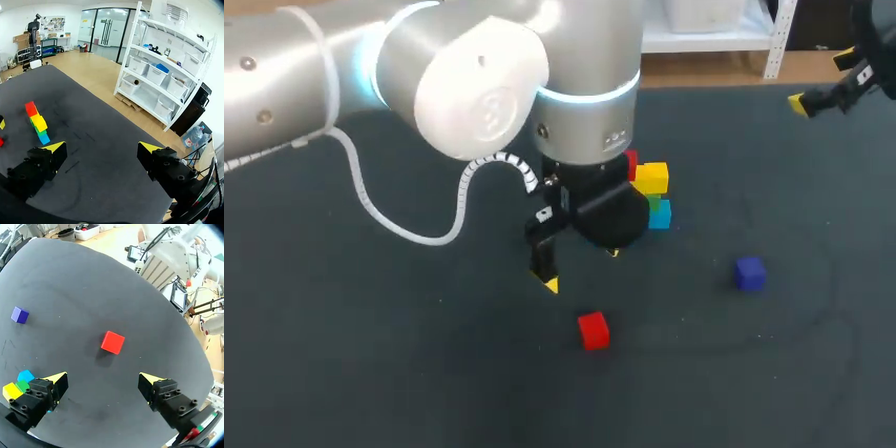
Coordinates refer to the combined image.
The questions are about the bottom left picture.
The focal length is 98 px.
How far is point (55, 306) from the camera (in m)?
0.186
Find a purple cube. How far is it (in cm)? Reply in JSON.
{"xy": [19, 315], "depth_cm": 15.3}
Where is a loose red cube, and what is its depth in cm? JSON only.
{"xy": [112, 341], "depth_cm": 15.7}
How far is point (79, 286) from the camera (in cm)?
18.8
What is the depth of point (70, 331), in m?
0.185
